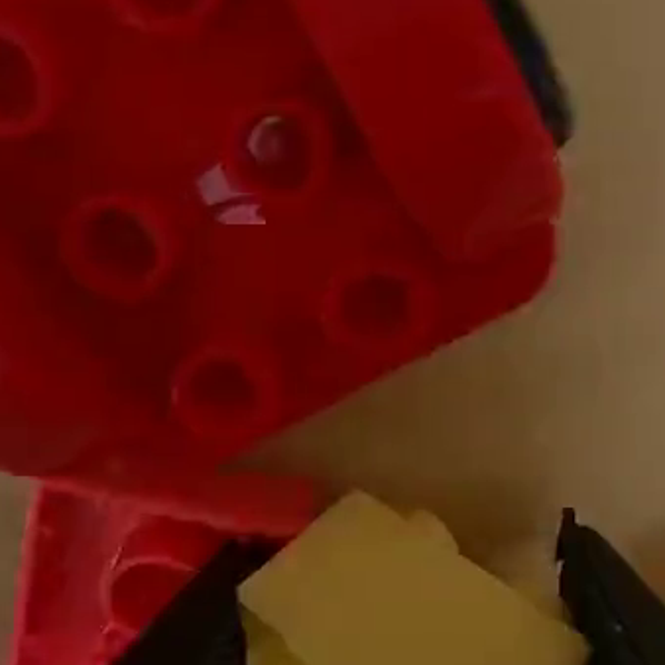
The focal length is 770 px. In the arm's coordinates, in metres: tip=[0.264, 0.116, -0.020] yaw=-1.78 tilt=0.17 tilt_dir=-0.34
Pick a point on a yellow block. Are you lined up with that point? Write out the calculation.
Yellow block: at (422, 630)
Going straight down, the gripper lands at: (412, 573)
Gap right in the image ≈ 0.000 m
Gap up in the image ≈ 0.009 m, after correcting for the viewing angle (in raw pixels, the point is below the landing spot)
Image right, in the arm's axes = (cos(yaw), sin(yaw)) = (cos(-1.78), sin(-1.78)) = (-0.208, -0.978)
Image up, in the arm's axes = (-sin(yaw), cos(yaw)) = (0.978, -0.208)
Move = gap right * image right + gap up * image up = 0.000 * (-0.208, -0.978) + 0.009 * (0.978, -0.208) = (0.009, -0.002) m
Target = tip + move = (0.264, 0.116) + (0.009, -0.002) = (0.273, 0.114) m
Length of the move = sqrt(0.009^2 + (-0.002)^2) = 0.009 m
Lined up (within 0.02 m)? 0.009 < 0.02, so yes
